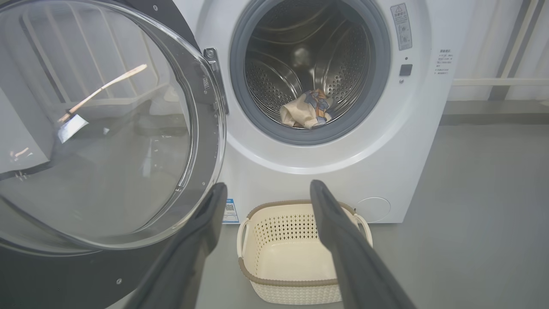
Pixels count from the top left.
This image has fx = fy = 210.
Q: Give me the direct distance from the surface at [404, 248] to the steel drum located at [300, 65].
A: approximately 615 mm
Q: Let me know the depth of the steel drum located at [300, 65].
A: approximately 685 mm
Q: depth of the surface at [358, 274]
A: approximately 55 mm
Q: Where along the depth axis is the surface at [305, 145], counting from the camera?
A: approximately 504 mm
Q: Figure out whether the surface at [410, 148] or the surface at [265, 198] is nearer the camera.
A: the surface at [410, 148]
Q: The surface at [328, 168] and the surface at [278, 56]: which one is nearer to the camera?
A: the surface at [328, 168]
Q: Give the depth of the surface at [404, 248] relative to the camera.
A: approximately 540 mm
